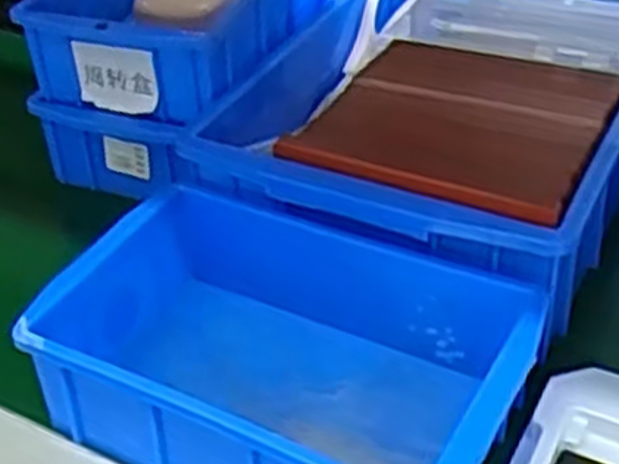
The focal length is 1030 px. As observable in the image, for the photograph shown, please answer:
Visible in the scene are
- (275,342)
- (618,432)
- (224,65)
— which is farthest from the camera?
(224,65)

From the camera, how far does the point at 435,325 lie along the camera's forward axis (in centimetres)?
50.4

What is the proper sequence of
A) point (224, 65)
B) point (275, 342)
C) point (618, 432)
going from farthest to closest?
point (224, 65) > point (275, 342) > point (618, 432)

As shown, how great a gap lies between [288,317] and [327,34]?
0.704 ft

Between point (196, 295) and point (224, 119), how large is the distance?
0.101 metres

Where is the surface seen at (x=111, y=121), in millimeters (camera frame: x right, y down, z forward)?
(-121, -68, 623)

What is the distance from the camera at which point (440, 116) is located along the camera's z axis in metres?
0.576

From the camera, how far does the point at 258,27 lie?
62.3 centimetres

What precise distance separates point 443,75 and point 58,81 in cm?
23.1

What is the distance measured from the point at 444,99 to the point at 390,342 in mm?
148

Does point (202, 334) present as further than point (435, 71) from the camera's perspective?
No

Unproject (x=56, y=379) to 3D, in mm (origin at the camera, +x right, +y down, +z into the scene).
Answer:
(-113, 67, 462)

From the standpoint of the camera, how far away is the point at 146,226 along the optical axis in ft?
1.727

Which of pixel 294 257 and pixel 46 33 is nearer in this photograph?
pixel 294 257

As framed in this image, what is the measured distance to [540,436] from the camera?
1.506ft

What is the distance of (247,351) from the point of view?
0.528 meters

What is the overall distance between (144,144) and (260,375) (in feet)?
0.586

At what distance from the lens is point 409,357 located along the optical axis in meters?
0.515

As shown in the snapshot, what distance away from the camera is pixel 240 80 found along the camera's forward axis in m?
0.603

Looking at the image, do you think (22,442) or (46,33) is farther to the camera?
(46,33)

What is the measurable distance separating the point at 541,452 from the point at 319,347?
120 mm

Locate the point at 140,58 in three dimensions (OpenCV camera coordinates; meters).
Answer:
(-0.098, -0.101, 0.587)

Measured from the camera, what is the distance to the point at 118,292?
0.514 m
